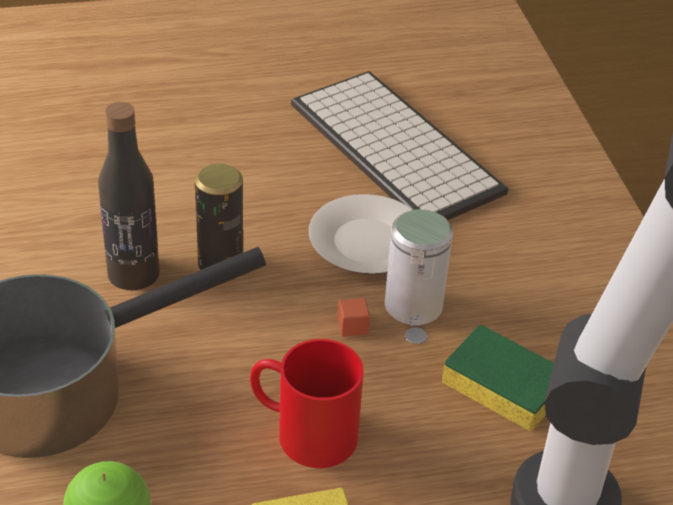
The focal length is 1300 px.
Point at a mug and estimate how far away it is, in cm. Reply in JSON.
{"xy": [311, 418], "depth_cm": 125.8}
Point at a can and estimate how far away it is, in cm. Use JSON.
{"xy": [219, 214], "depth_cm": 143.5}
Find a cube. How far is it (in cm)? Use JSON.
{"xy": [353, 316], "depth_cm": 142.7}
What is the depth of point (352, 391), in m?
1.249
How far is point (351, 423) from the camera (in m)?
1.283
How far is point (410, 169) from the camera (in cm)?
164.4
